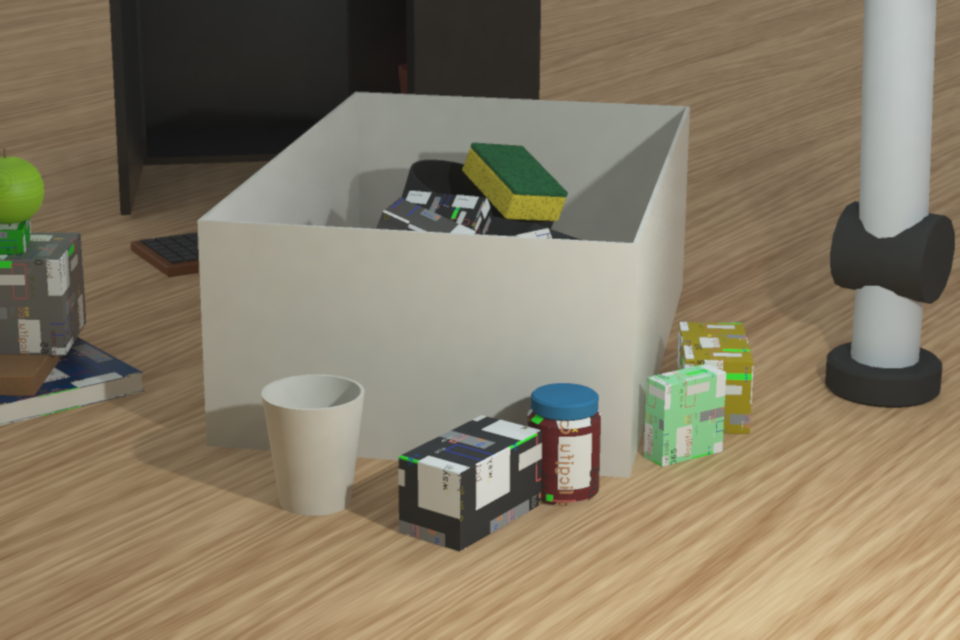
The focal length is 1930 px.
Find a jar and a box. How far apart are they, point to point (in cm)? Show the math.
Jar: at (567, 442), depth ≈ 166.4 cm
Box: at (684, 414), depth ≈ 177.2 cm
Gap across the image ≈ 11.4 cm
Depth gap = 177.2 - 166.4 = 10.8 cm
Straight-line distance = sqrt(gap across the image^2 + depth gap^2) = sqrt(11.4^2 + 10.8^2) = 15.7 cm
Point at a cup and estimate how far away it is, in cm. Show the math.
Position in the image: (314, 440)
Opposite edges: (310, 375), (333, 512)
Apparent size = sqrt((333 - 310)^2 + (512 - 375)^2) = 139 px
Physical size ≈ 12.5 cm
Depth = focal length * physical size / apparent size = 1930 * 12.5 / 139 = 173.6 cm
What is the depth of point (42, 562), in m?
1.573
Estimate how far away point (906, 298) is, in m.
1.913
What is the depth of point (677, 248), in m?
2.184
